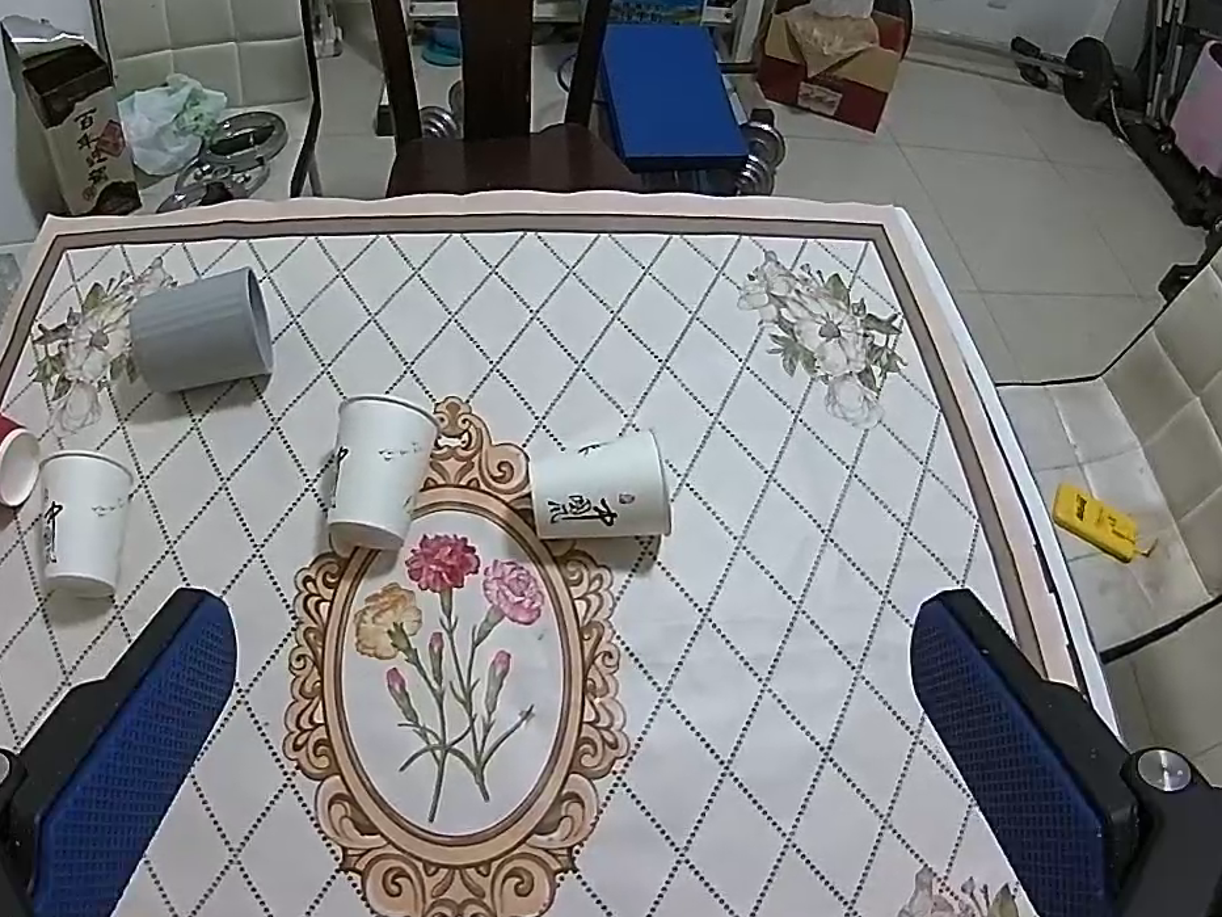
Question: To push the grey cup at pixel (x=203, y=329) off the nearer of the photo's left and right edges, which side of it do I poke, left or right?
Answer: right

Question: Which way do you tap the grey cup at pixel (x=203, y=329), left or right in this view, to open the gap between it and the white cup at pixel (x=601, y=484)?
Answer: left

